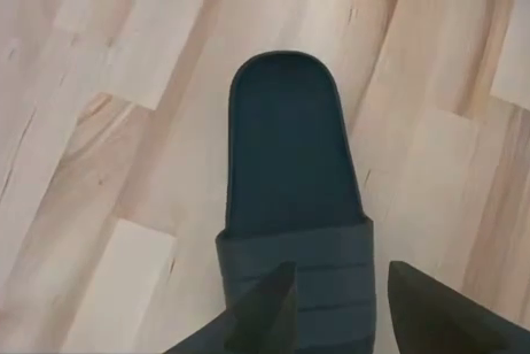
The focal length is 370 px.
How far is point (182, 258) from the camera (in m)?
0.25
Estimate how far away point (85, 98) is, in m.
0.26
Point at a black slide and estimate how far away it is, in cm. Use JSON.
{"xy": [291, 207], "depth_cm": 23.0}
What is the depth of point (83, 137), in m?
0.26
